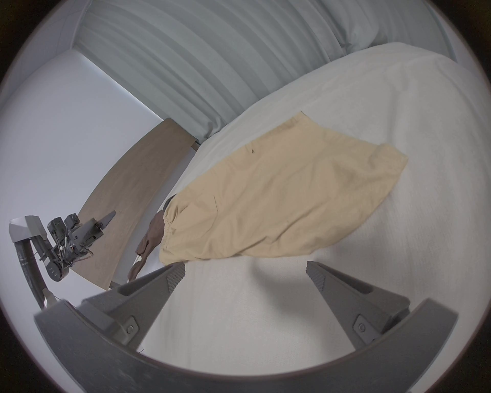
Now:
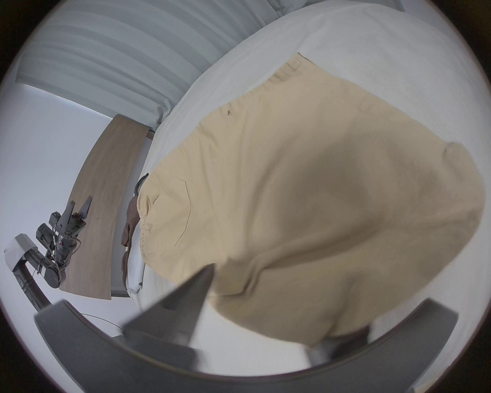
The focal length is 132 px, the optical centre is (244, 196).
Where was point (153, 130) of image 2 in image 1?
[198, 143]
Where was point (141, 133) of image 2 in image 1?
[187, 142]
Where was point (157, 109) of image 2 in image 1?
[207, 124]
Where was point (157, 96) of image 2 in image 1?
[210, 111]
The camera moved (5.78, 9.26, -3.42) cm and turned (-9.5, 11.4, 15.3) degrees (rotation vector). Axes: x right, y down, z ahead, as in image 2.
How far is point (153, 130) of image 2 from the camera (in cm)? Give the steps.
Match in image 1: (198, 143)
Lens distortion: too large to triangulate
Depth ≈ 111.0 cm
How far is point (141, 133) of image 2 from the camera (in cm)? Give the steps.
Match in image 1: (187, 142)
Lens distortion: too large to triangulate
Depth ≈ 100.5 cm
